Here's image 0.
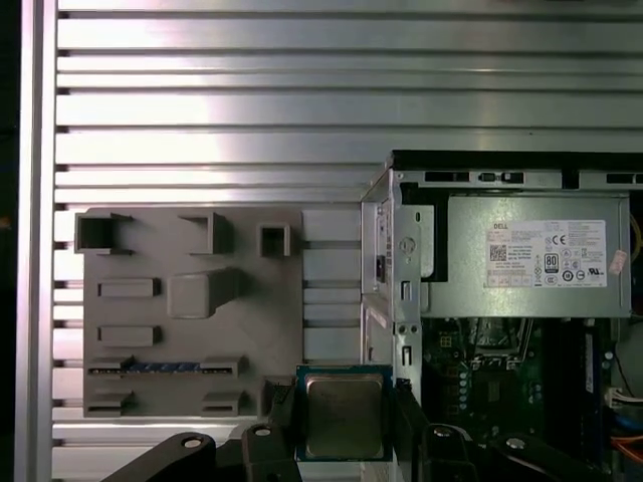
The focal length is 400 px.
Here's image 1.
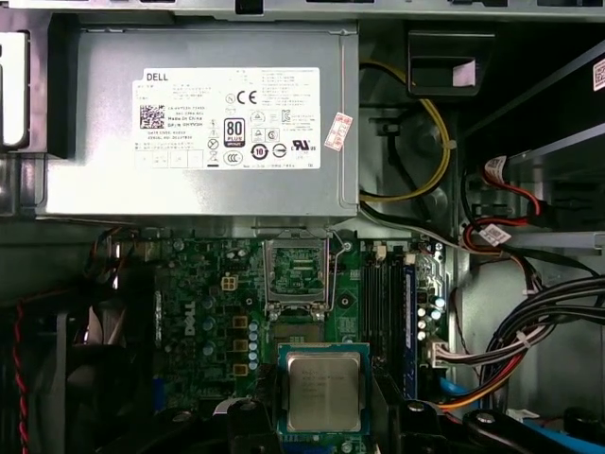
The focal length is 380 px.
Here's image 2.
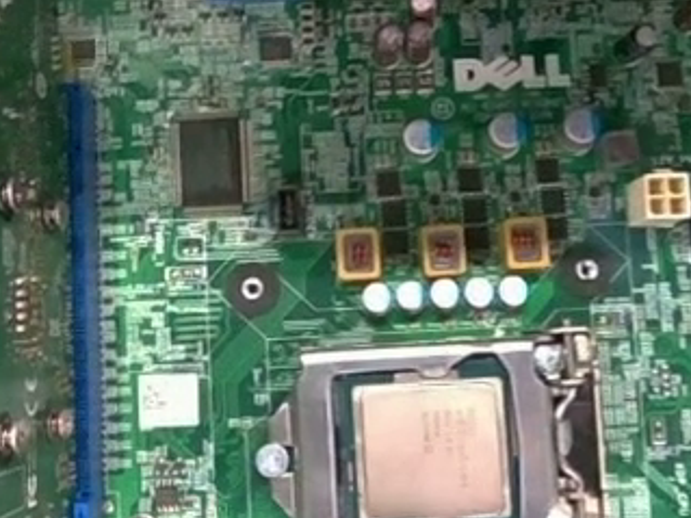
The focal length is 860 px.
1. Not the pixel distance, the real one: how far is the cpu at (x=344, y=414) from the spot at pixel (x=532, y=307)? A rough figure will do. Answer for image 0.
6 in
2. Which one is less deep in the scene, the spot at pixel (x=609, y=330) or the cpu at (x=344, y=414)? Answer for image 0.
the cpu at (x=344, y=414)
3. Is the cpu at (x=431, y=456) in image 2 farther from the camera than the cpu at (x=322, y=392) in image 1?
yes
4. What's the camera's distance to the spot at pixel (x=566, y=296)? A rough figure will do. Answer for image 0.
10 in
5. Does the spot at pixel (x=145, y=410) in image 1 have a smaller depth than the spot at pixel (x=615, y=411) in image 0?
yes
